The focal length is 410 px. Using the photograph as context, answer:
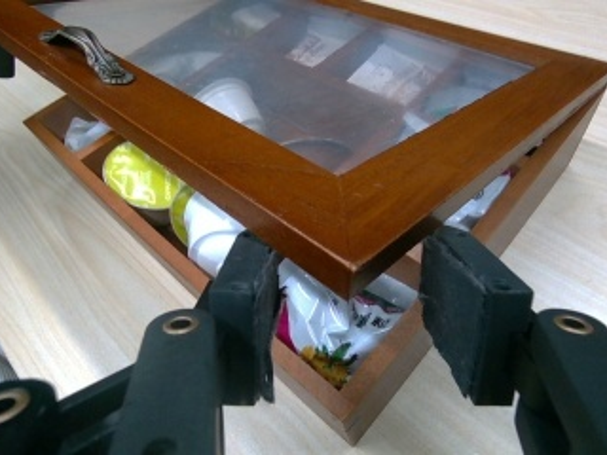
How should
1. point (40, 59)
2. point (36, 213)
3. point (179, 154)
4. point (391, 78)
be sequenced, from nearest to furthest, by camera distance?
1. point (179, 154)
2. point (40, 59)
3. point (391, 78)
4. point (36, 213)

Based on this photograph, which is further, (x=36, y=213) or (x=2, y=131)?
(x=2, y=131)

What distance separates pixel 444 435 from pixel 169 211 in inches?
6.55

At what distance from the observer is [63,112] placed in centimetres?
26.4

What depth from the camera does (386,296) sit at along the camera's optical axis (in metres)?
0.174

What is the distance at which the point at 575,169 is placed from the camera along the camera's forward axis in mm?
227

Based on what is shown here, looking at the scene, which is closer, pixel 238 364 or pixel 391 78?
pixel 238 364

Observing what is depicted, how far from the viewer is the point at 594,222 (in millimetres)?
206

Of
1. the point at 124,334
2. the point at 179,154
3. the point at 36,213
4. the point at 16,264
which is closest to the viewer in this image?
the point at 179,154

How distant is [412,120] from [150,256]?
16.5 cm

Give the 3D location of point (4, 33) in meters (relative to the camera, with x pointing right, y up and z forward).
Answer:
(-0.124, 0.081, 0.174)

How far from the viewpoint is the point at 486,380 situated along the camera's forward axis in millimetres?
75

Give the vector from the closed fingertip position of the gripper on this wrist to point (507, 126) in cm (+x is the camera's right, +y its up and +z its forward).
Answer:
(5.1, 3.8, 1.2)

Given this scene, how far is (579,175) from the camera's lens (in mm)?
224

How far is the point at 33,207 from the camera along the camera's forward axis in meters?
0.283

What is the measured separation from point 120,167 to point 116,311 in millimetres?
77

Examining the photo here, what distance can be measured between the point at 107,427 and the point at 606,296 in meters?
0.206

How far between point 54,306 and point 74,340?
0.096ft

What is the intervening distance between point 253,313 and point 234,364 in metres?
0.011

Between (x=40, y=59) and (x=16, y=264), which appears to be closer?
(x=40, y=59)

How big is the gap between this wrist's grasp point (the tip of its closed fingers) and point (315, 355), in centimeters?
6.0

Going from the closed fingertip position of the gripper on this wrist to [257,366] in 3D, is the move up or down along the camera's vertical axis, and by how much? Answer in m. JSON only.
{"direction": "down", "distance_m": 0.018}

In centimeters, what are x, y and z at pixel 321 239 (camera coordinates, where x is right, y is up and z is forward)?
(0.3, -0.2, 7.6)

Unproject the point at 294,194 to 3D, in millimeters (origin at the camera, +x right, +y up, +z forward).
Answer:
(-2, 7, 86)

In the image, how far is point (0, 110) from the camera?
367mm

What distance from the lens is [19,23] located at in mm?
185

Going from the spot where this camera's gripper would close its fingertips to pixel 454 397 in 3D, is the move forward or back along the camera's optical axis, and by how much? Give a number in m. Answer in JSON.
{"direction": "forward", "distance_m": 0.057}
